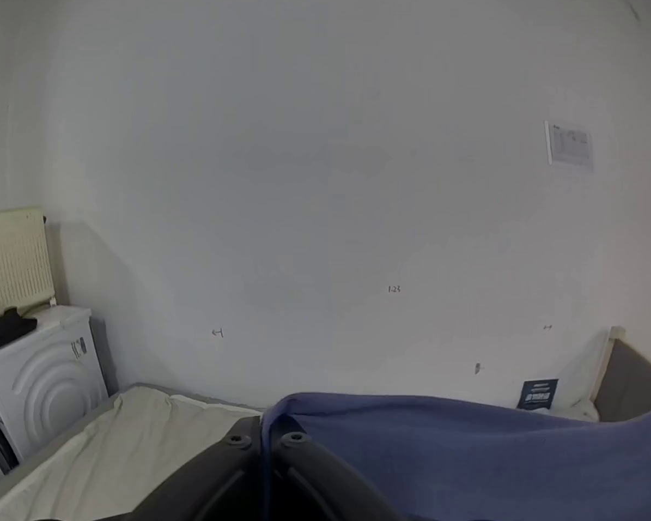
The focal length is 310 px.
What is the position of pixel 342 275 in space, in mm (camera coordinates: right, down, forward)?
(57, 48, 1011)

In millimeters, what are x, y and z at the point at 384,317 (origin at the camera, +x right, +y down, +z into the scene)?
(200, 186, 1022)

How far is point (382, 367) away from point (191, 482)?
106.9cm

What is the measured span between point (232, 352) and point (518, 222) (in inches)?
44.31

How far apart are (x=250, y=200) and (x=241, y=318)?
425 millimetres

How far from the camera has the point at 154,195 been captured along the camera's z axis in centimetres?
103.5

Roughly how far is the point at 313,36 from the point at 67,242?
1.396m

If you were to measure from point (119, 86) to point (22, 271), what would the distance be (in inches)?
35.50

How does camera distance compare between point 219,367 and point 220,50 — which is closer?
point 220,50

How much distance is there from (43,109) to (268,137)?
1.281 meters

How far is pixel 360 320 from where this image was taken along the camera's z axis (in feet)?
3.382

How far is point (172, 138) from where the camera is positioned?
3.232 ft

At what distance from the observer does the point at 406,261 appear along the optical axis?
983mm

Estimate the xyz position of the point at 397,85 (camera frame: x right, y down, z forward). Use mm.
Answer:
(251, -551, 886)

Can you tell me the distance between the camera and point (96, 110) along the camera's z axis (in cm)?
99.2

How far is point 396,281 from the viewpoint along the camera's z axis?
39.28 inches

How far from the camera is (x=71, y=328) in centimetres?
94.0

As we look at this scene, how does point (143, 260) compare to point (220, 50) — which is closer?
point (220, 50)

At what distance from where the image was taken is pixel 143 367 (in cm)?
118.9

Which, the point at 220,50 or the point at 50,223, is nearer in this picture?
the point at 220,50

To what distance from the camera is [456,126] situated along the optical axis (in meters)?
0.893
